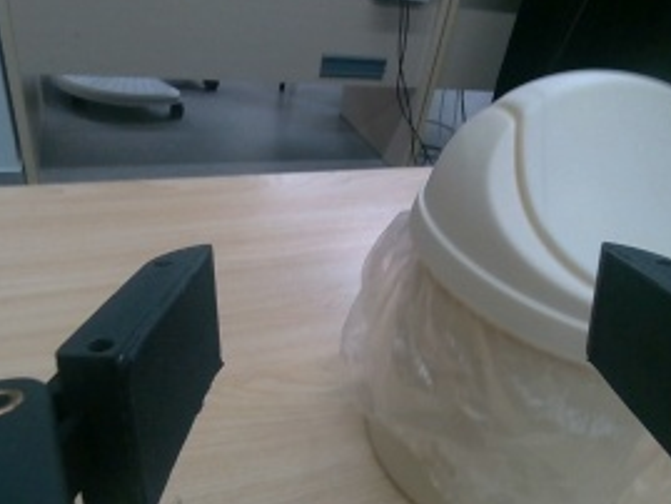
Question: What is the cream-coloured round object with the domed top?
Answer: It is a small bin with a lid.

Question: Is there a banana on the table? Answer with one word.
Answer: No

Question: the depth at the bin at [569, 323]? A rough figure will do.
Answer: 17 centimeters

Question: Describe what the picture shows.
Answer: A lidded bin with a clear plastic bag around its rim stands on a light wooden table, with two dark gripper fingers in front and a grey floor and cables behind.

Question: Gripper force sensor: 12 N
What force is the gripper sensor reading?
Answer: 12 N

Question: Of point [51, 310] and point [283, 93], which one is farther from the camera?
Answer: point [283, 93]

